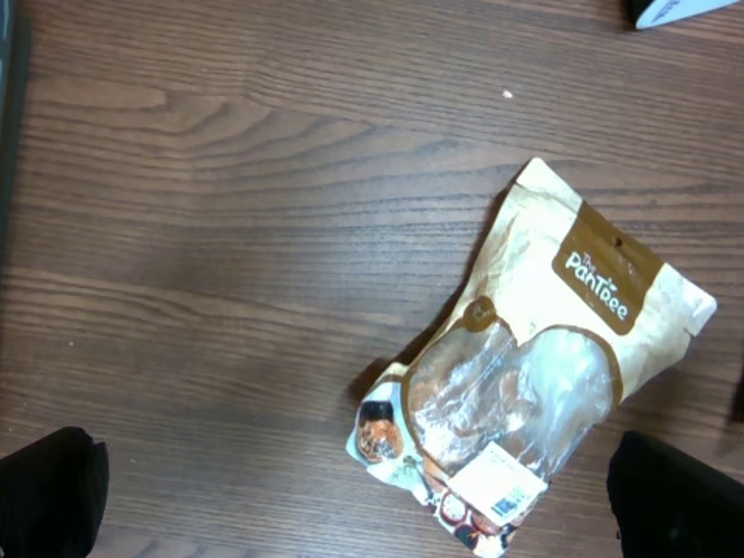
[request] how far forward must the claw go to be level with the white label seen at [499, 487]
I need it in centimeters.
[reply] 15 cm
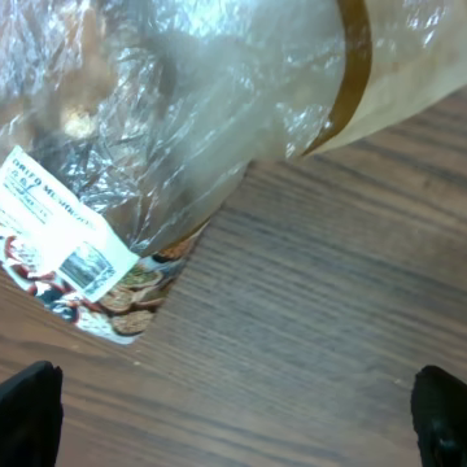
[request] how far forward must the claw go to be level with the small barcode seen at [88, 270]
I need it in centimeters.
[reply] 5 cm
